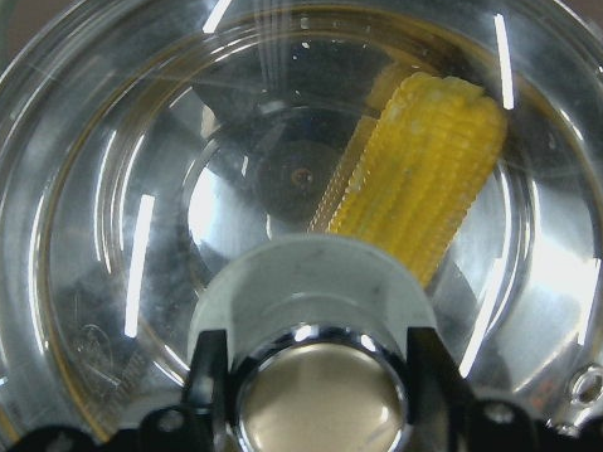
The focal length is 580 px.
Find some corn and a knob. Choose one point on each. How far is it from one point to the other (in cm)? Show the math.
Corn: pixel (423, 161), depth ≈ 23.2 cm
Knob: pixel (314, 408), depth ≈ 14.3 cm
Gap in the image plane ≈ 7.7 cm
Depth gap = 23.2 - 14.3 = 8.9 cm
Distance = √(gap in the image plane² + depth gap²) = √(7.7² + 8.9²) = 11.8 cm
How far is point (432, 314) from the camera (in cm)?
17.3
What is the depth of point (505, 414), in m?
0.109
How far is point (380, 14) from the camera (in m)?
0.219
